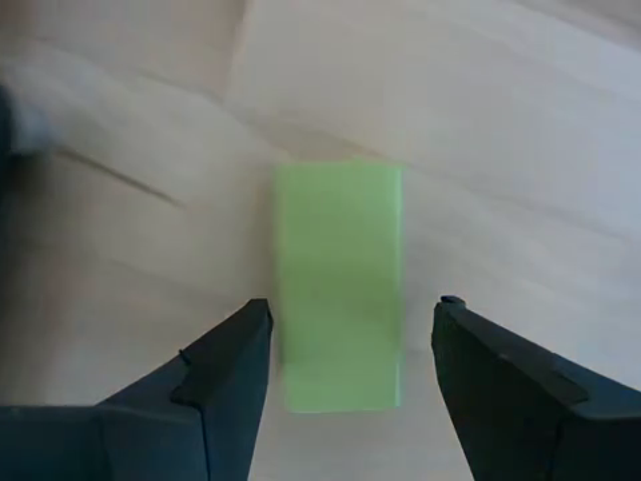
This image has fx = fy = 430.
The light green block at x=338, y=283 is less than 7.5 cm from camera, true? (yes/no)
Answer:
No
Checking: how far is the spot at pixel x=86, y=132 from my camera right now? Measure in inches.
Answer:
3.8
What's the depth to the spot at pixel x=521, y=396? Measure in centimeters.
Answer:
6.6
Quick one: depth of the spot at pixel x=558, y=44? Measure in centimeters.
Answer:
11.1
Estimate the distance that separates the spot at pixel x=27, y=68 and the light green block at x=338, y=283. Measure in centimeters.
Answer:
8.5
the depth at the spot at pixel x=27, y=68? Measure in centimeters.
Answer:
9.2
